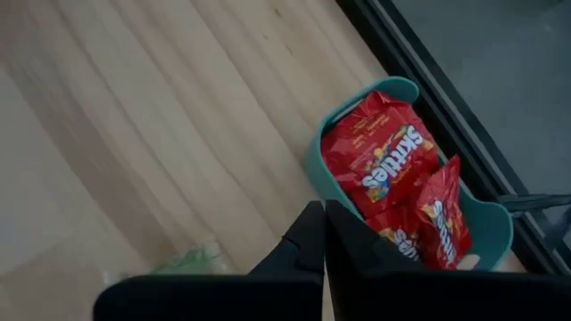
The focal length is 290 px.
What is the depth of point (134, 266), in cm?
19.7
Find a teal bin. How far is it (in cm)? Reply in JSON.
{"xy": [488, 218], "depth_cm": 22.6}
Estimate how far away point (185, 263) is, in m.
0.205
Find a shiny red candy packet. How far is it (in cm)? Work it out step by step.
Position in the image: (379, 155)
Opposite edges: (352, 111), (409, 194)
Apparent size = sqrt((409 - 352)^2 + (194 - 111)^2) = 101 px
True size: about 7.2 cm
Depth = focal length * true size / apparent size = 290 * 7.2 / 101 = 20.7 cm
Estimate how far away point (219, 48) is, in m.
0.247
